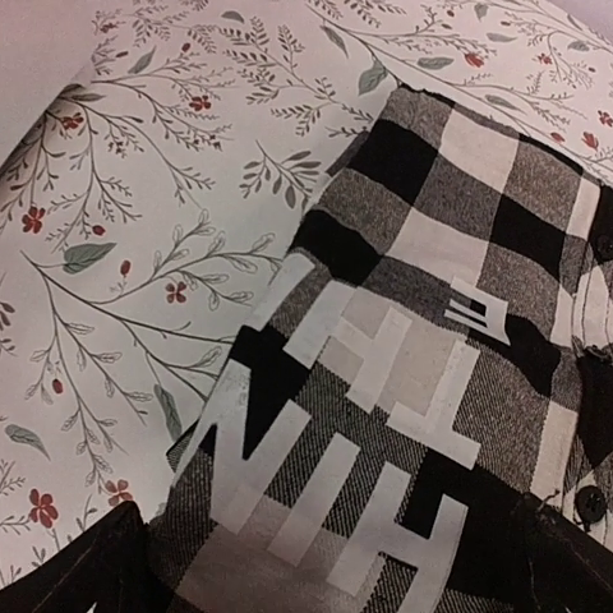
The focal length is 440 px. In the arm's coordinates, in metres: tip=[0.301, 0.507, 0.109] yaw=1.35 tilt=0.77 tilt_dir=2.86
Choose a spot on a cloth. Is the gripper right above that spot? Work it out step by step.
Cloth: at (476, 339)
Spot straight below the gripper: (327, 526)
Offset right in the image ~ 0.050 m
Offset up in the image ~ 0.050 m
Image right, in the arm's axes = (cos(yaw), sin(yaw)) = (cos(1.35), sin(1.35)) = (0.219, 0.976)
Image up, in the arm's axes = (-sin(yaw), cos(yaw)) = (-0.976, 0.219)
Move = offset right * image right + offset up * image up = 0.050 * (0.219, 0.976) + 0.050 * (-0.976, 0.219) = (-0.038, 0.060) m
New position = tip + move = (0.301, 0.507) + (-0.038, 0.060) = (0.263, 0.567) m
Distance to move = sqrt((-0.038)**2 + 0.060**2) = 0.071 m
Lined up (within 0.02 m)? 0.071 >= 0.02, so no
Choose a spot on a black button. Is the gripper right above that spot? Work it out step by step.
Black button: at (590, 501)
Spot straight below the gripper: (327, 526)
Offset right in the image ~ 0.085 m
Offset up in the image ~ -0.006 m (measured parallel to the ground, though from here the point appears above the landing spot)
Image right, in the arm's axes = (cos(yaw), sin(yaw)) = (cos(1.35), sin(1.35)) = (0.219, 0.976)
Image up, in the arm's axes = (-sin(yaw), cos(yaw)) = (-0.976, 0.219)
Move = offset right * image right + offset up * image up = 0.085 * (0.219, 0.976) + (-0.006) * (-0.976, 0.219) = (0.024, 0.082) m
New position = tip + move = (0.301, 0.507) + (0.024, 0.082) = (0.325, 0.589) m
Distance to move = sqrt(0.024**2 + 0.082**2) = 0.085 m
Lined up (within 0.02 m)? 0.085 >= 0.02, so no
